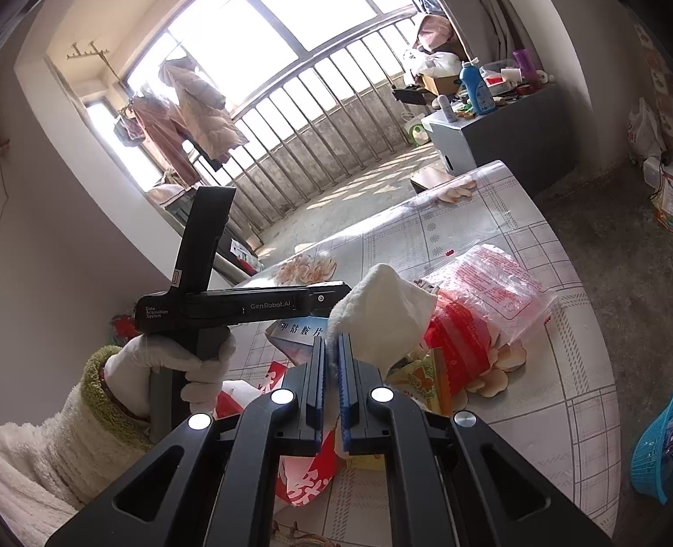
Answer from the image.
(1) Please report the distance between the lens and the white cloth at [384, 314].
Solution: 151mm.
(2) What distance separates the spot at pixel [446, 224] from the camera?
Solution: 335mm.
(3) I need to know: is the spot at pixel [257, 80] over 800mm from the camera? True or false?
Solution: True.
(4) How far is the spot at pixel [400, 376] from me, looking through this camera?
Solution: 153mm.
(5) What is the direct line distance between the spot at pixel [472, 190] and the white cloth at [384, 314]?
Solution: 290mm.
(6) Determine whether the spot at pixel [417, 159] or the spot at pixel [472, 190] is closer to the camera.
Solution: The spot at pixel [472, 190].
